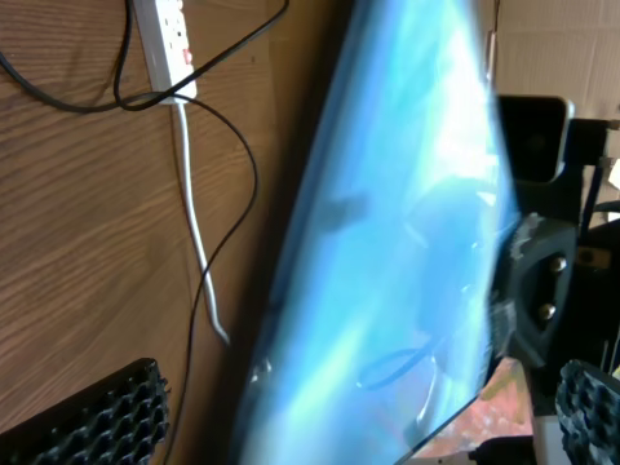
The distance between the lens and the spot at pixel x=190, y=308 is 55 cm.
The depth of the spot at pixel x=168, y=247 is 50 cm.
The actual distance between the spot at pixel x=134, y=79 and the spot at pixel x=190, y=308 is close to 28 cm.
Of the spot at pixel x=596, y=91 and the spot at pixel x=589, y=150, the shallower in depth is the spot at pixel x=589, y=150.
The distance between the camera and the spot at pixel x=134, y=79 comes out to 44 cm.
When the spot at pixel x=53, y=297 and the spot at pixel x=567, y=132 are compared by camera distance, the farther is the spot at pixel x=53, y=297.
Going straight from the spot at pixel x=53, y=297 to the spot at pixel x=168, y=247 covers 17 cm.
